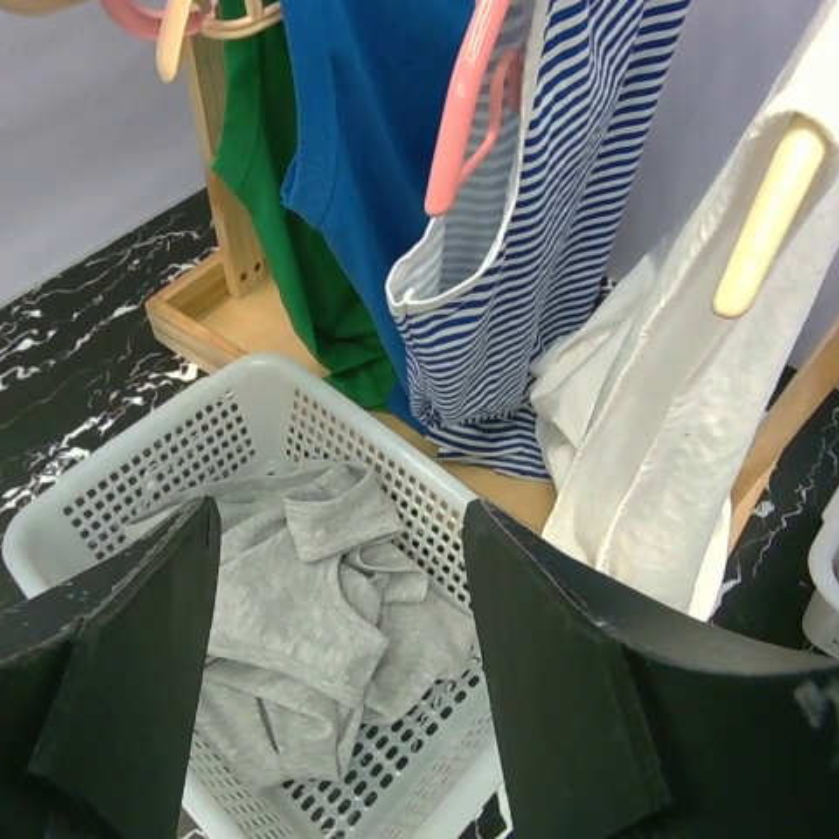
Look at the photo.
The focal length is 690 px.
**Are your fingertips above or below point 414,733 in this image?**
above

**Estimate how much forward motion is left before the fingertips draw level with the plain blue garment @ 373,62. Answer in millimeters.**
~314 millimeters

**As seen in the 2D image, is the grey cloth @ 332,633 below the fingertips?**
yes

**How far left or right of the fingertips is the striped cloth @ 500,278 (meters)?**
right: 0.086 meters

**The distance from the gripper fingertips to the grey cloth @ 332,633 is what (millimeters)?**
~328 millimeters

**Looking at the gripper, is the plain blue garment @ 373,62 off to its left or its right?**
right

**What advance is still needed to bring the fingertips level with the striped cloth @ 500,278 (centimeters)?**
~21.1 centimeters

